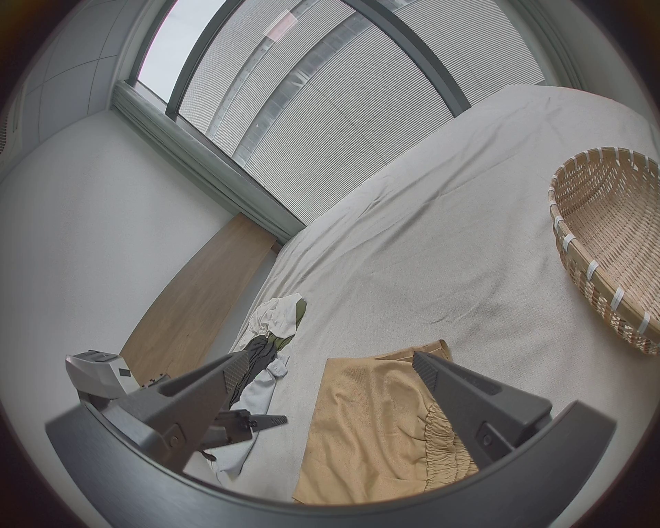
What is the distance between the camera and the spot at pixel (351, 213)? 79.4 cm
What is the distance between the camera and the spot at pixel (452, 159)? 43.5 cm
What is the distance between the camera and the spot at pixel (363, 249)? 50.0 cm
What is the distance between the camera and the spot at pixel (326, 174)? 116.2 cm
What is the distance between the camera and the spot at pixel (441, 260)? 28.1 cm
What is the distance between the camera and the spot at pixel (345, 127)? 93.8 cm
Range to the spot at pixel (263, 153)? 113.0 cm
